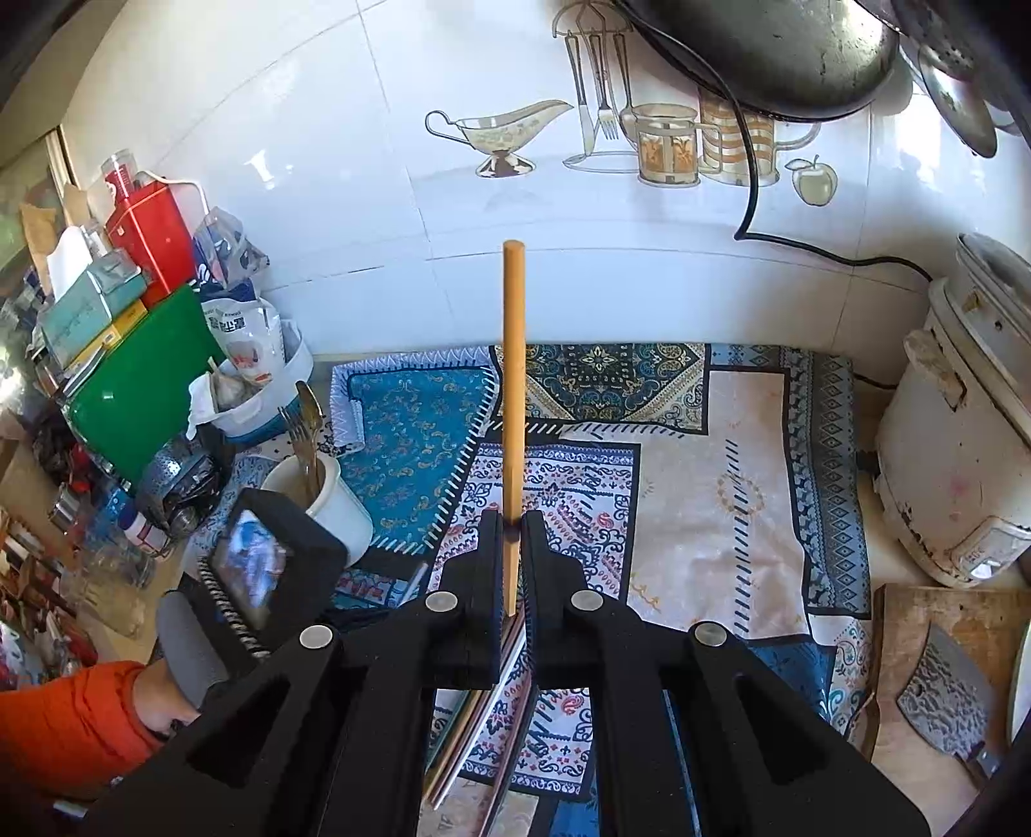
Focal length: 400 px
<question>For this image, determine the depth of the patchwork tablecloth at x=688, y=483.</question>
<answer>about 34.5 centimeters</answer>
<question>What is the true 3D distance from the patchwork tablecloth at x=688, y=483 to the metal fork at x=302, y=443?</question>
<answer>about 36.4 centimeters</answer>
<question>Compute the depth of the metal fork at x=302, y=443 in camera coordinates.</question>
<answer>about 33.6 centimeters</answer>
